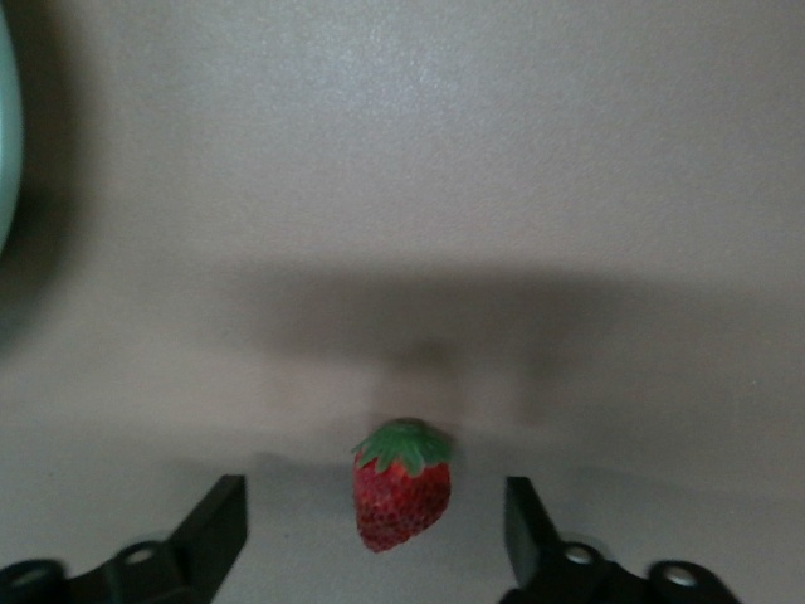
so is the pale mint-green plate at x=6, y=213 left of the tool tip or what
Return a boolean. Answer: true
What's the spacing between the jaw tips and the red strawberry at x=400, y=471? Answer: Roughly 28mm.
